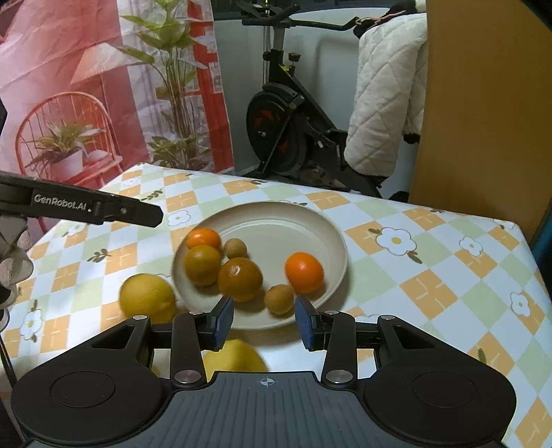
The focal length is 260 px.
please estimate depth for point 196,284 That's 27.2 cm.
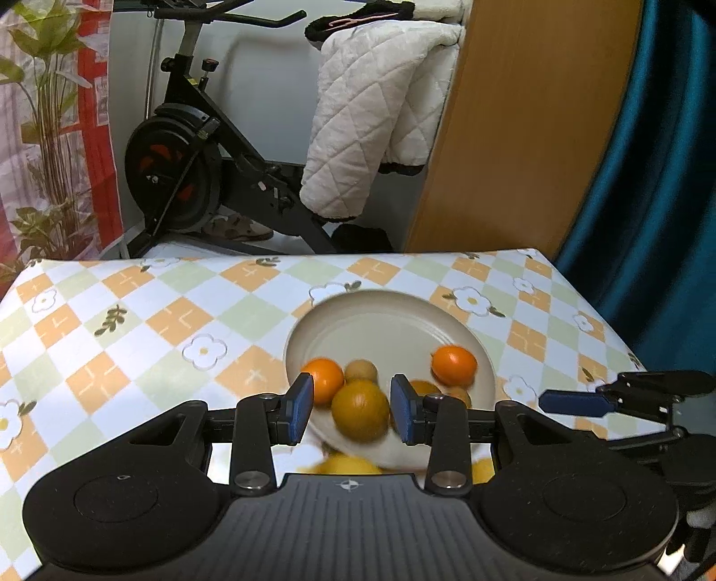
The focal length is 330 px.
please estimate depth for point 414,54 That's 54.0 cm.
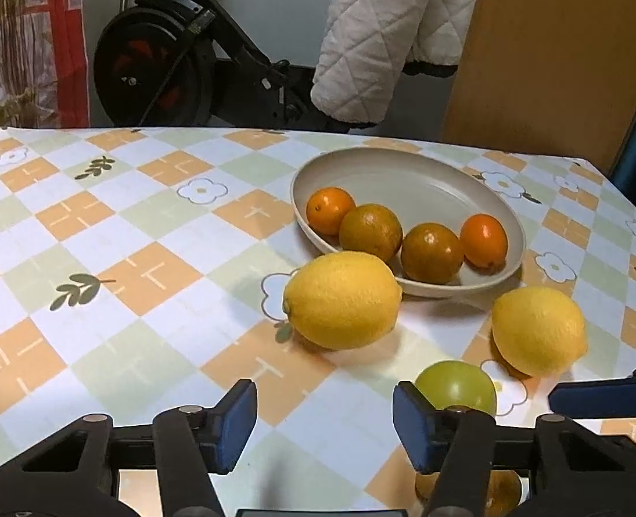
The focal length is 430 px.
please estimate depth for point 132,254 That's 29.6 cm.
